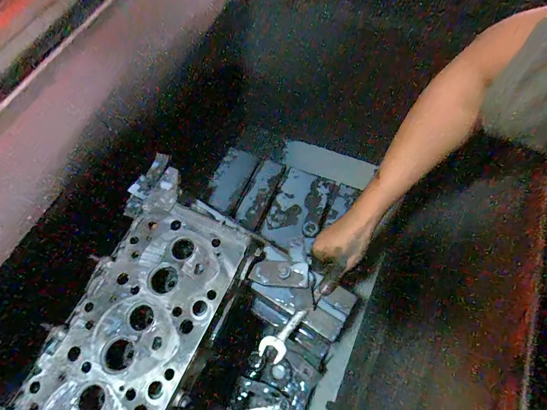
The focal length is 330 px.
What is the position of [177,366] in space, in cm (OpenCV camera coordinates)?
(-11.5, 19.3, 39.7)

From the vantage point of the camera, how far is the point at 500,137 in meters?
0.306

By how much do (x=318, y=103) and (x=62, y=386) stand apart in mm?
604

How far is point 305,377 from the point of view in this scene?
80.2cm

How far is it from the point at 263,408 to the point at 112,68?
33.62 inches

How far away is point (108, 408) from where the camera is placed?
0.384m

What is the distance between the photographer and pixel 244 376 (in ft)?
2.629

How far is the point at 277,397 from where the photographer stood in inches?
30.99

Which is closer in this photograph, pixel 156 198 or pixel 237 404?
pixel 156 198

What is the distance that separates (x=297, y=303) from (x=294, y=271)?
45 millimetres

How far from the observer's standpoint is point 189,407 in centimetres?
75.8

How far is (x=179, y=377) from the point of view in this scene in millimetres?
392

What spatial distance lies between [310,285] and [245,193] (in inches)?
22.40

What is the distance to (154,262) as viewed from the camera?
0.456 m

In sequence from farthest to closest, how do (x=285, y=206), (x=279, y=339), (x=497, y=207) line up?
(x=285, y=206), (x=279, y=339), (x=497, y=207)

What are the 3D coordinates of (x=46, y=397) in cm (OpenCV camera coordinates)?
(-27.0, 22.8, 39.3)

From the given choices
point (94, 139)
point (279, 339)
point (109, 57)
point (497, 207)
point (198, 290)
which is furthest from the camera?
point (109, 57)

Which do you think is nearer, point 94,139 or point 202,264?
point 202,264

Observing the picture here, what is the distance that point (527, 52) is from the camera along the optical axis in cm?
26.7

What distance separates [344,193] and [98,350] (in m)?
0.779

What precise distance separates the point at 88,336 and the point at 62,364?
0.041 meters

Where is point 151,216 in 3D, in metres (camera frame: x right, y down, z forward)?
(-0.181, 0.017, 0.490)

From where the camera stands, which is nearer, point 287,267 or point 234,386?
point 287,267
